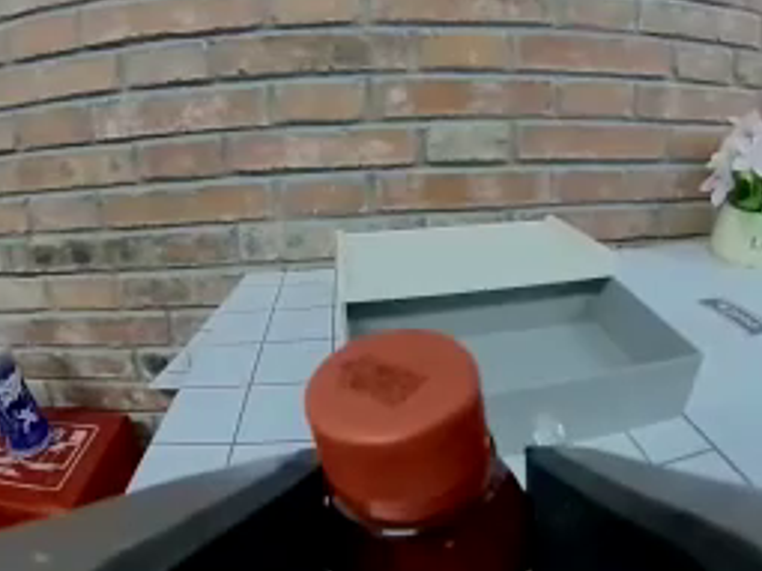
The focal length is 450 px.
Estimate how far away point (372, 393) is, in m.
0.073
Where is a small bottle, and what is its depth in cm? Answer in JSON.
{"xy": [422, 500], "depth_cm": 6.7}
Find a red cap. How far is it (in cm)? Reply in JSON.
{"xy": [395, 417], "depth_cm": 6.7}
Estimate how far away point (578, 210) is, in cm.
61.6
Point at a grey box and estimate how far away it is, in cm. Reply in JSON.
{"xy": [575, 354], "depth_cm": 36.9}
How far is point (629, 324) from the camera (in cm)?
35.6
